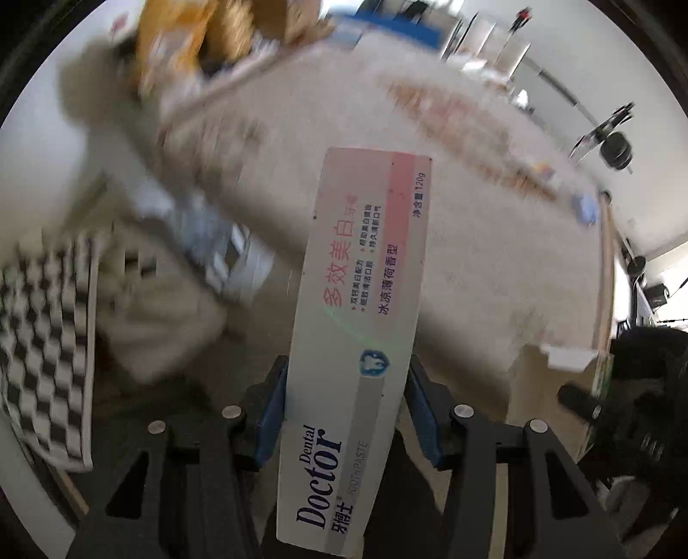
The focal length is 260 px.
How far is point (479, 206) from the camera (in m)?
0.34
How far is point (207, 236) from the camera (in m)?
0.85
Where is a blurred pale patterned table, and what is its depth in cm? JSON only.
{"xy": [473, 267], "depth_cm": 30.6}
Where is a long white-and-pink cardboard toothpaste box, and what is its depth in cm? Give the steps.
Position in the image: (357, 344)
Endpoints: (292, 342), (409, 360)
Size in the image = √((409 − 292)² + (360 − 342)²) = 118 px
Actual size ≈ 4.5 cm
Distance from the camera = focal length × actual size / size in the image = 260 × 4.5 / 118 = 9.9 cm
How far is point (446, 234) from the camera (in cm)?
31.2
